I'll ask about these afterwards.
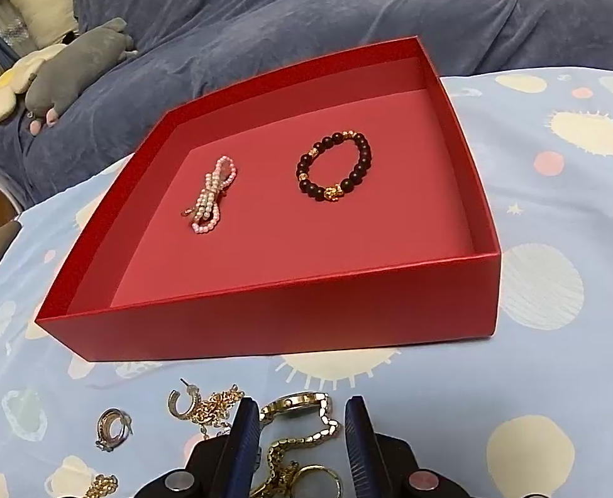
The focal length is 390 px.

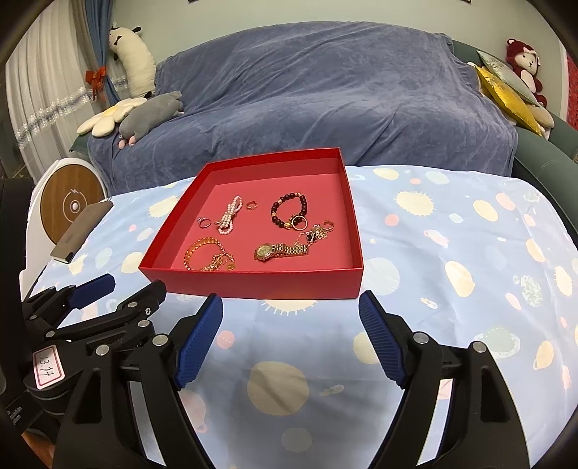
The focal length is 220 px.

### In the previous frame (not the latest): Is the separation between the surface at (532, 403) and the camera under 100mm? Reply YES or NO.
NO

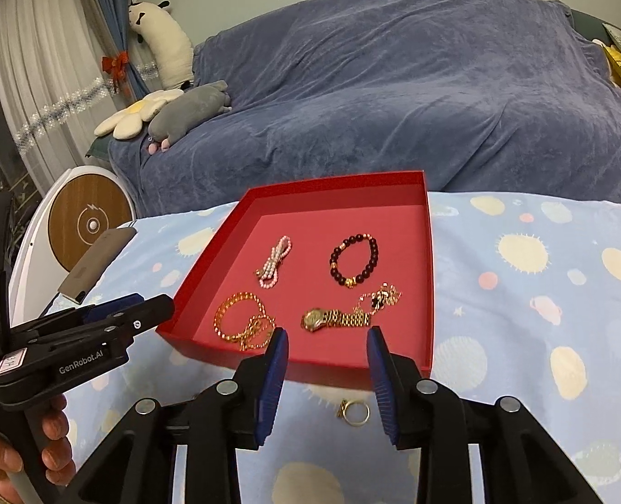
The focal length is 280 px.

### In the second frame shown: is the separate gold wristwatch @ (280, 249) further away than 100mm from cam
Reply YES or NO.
YES

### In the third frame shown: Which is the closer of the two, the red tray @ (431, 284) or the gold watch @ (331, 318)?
That would be the red tray.

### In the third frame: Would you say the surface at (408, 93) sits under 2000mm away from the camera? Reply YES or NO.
YES

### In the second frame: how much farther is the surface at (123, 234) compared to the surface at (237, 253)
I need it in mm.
71mm.

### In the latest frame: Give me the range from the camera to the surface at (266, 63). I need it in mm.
1160mm from the camera.

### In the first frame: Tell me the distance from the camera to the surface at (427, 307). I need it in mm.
Somewhere near 131mm.

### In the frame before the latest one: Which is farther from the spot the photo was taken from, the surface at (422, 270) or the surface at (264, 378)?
Probably the surface at (422, 270).

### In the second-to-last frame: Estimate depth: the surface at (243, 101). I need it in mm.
That's 987mm.

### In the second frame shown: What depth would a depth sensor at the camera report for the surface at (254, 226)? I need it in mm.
It's 306mm away.

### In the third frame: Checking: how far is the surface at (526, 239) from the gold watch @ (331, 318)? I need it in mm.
Looks like 238mm.

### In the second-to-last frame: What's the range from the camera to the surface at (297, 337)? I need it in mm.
The camera is 189mm from the surface at (297, 337).

